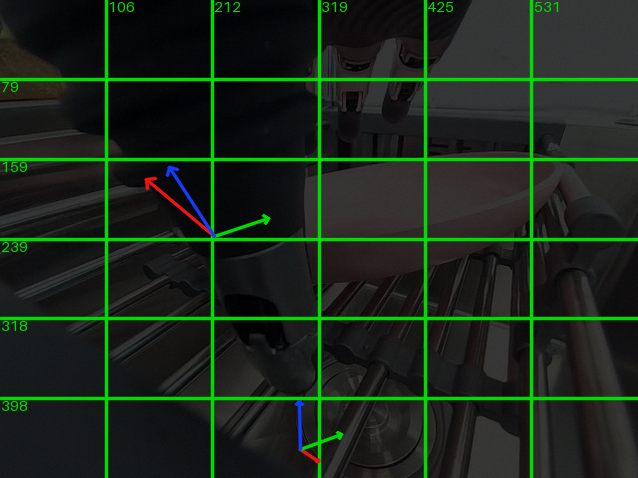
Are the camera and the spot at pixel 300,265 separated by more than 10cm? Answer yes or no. No
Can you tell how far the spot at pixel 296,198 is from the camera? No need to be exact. 6cm
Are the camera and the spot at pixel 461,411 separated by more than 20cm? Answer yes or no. No
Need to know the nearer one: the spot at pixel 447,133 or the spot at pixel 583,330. The spot at pixel 583,330
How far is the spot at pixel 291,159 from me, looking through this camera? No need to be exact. 5cm
